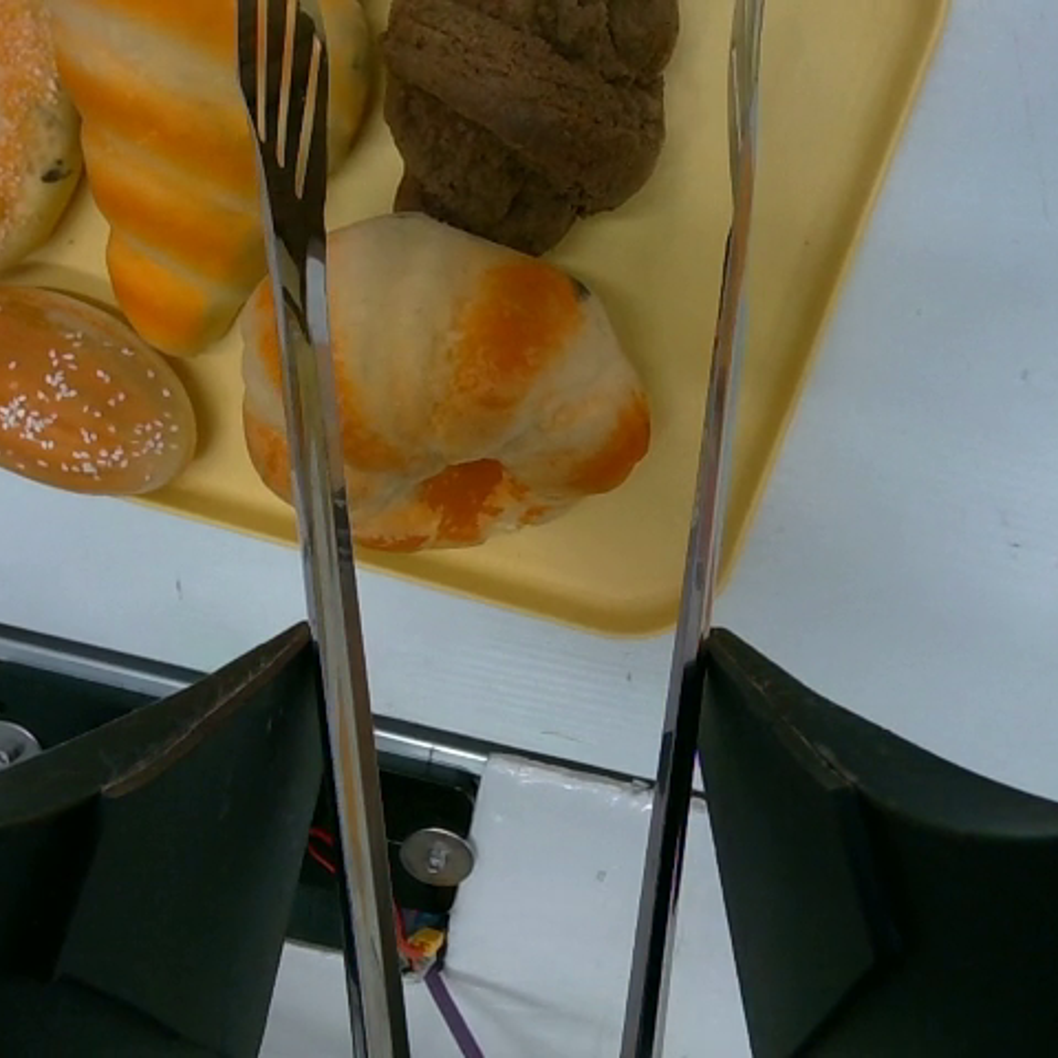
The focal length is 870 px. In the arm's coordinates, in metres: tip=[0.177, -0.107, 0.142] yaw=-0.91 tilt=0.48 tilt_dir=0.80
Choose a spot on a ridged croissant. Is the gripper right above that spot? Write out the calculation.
Ridged croissant: pixel (146, 65)
Going straight down, the gripper lands at: (550, 478)
Offset right in the picture: about -0.094 m
Offset up in the picture: about 0.098 m
Picture right, in the arm's axes = (cos(yaw), sin(yaw)) = (cos(-0.91), sin(-0.91)) = (0.614, -0.790)
Picture up, in the arm's axes = (-sin(yaw), cos(yaw)) = (0.790, 0.614)
Move = offset right * picture right + offset up * picture up = -0.094 * (0.614, -0.790) + 0.098 * (0.790, 0.614) = (0.020, 0.134) m
Target = tip + move = (0.177, -0.107) + (0.020, 0.134) = (0.197, 0.027) m
Length of the move = sqrt(0.020^2 + 0.134^2) = 0.135 m
Lined up (within 0.02 m)? 0.135 >= 0.02, so no
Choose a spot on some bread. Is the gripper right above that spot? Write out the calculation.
Bread: pixel (494, 406)
Going straight down, the gripper lands at: (550, 478)
Offset right in the picture: about -0.012 m
Offset up in the picture: about 0.023 m
Picture right, in the arm's axes = (cos(yaw), sin(yaw)) = (cos(-0.91), sin(-0.91)) = (0.614, -0.790)
Picture up, in the arm's axes = (-sin(yaw), cos(yaw)) = (0.790, 0.614)
Move = offset right * picture right + offset up * picture up = -0.012 * (0.614, -0.790) + 0.023 * (0.790, 0.614) = (0.011, 0.024) m
Target = tip + move = (0.177, -0.107) + (0.011, 0.024) = (0.188, -0.083) m
Length of the move = sqrt(0.011^2 + 0.024^2) = 0.026 m
Lined up (within 0.02 m)? 0.026 >= 0.02, so no
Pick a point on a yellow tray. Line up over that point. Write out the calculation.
Yellow tray: pixel (843, 60)
Going straight down, the gripper lands at: (550, 478)
Offset right in the picture: about 0.072 m
Offset up in the picture: about 0.102 m
Picture right, in the arm's axes = (cos(yaw), sin(yaw)) = (cos(-0.91), sin(-0.91)) = (0.614, -0.790)
Picture up, in the arm's axes = (-sin(yaw), cos(yaw)) = (0.790, 0.614)
Move = offset right * picture right + offset up * picture up = 0.072 * (0.614, -0.790) + 0.102 * (0.790, 0.614) = (0.125, 0.006) m
Target = tip + move = (0.177, -0.107) + (0.125, 0.006) = (0.302, -0.101) m
Length of the move = sqrt(0.125^2 + 0.006^2) = 0.125 m
Lined up before the move (within 0.02 m)? 0.125 >= 0.02, so no
